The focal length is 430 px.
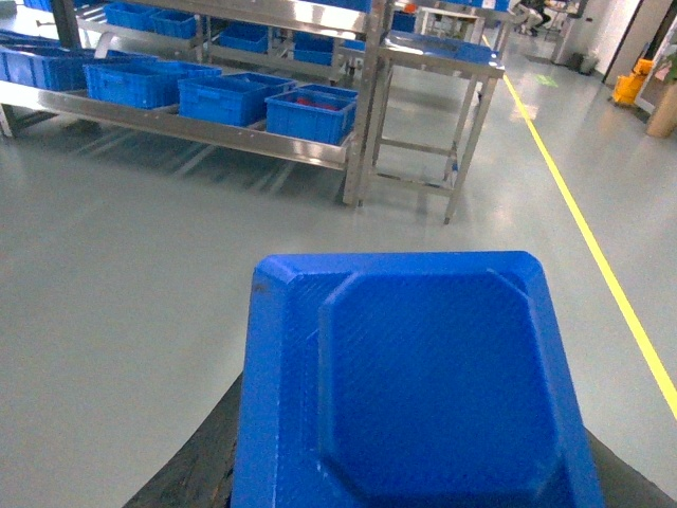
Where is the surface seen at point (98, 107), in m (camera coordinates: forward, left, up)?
(1.992, 1.166, 0.736)

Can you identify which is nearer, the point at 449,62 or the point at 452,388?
the point at 452,388

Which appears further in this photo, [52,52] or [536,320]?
[52,52]

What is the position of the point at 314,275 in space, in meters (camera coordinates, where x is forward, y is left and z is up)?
(0.062, 0.005, -0.002)

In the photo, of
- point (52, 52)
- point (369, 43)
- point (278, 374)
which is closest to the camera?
point (278, 374)

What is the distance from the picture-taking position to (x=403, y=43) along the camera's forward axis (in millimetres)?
1967

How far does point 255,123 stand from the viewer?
6.940 feet

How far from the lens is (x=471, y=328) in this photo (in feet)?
0.21

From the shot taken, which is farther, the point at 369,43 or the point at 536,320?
the point at 369,43

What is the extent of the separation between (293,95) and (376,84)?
523 mm

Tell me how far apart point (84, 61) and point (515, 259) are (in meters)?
2.57

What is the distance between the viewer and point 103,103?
1.98 metres

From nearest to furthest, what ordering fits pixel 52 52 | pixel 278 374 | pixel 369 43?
1. pixel 278 374
2. pixel 369 43
3. pixel 52 52

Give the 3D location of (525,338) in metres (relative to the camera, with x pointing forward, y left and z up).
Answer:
(0.063, -0.026, -0.011)

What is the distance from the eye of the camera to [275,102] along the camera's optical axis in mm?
1889

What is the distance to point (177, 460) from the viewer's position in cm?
6.8

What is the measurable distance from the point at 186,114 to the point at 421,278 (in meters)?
2.21

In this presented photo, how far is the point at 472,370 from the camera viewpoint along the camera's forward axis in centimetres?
6.3

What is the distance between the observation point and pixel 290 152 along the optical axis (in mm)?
1972

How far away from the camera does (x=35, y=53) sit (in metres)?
2.06

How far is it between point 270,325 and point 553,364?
0.138 ft

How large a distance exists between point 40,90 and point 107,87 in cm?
34.0
